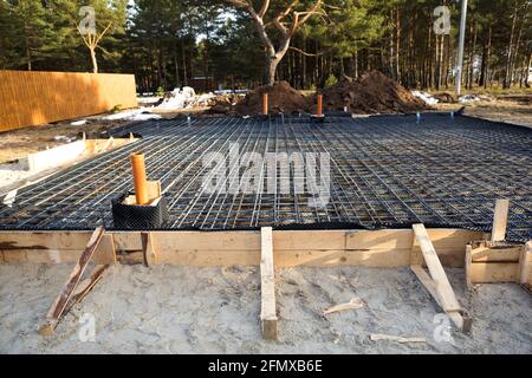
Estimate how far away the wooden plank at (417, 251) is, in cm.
283.3
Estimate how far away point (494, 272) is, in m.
2.646
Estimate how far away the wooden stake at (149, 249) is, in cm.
289.8
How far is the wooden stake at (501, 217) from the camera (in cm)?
265.6
